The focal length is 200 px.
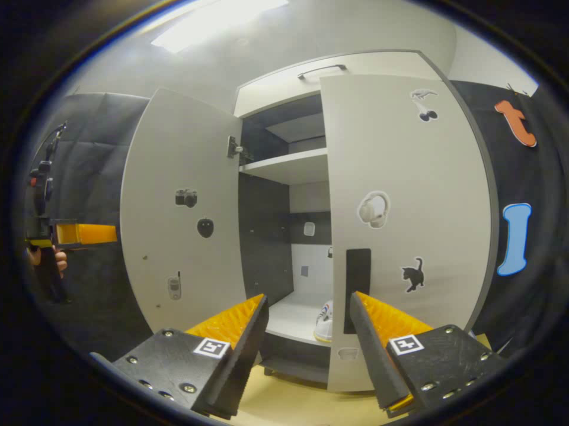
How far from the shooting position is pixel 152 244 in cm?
25.8

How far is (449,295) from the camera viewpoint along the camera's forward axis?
156mm

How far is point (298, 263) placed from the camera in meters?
0.654

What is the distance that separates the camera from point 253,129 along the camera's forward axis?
0.479 m

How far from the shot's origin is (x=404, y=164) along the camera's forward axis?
0.202 m

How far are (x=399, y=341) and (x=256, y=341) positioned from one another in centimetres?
8.8

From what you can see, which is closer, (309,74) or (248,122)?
(309,74)

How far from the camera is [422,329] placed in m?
0.067

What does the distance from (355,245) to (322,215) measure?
39.0 centimetres

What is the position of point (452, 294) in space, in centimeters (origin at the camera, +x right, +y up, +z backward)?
(21.9, -12.4, -15.5)

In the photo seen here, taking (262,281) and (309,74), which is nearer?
(309,74)

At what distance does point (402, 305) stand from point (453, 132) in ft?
0.936

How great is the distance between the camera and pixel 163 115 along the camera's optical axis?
259mm

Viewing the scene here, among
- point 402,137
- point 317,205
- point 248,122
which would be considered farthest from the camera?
point 317,205

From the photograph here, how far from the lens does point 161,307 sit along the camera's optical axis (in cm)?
24.4

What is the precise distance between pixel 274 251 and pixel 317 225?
177mm

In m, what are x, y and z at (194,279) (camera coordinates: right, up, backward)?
(-0.177, -0.141, -0.314)

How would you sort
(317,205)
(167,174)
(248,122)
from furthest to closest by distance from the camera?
(317,205)
(248,122)
(167,174)

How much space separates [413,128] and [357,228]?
181 mm

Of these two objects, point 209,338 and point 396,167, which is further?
point 396,167

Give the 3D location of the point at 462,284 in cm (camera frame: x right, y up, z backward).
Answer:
(23.0, -10.8, -14.9)

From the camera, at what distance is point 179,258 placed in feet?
0.972

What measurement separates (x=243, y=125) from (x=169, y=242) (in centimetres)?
36.4
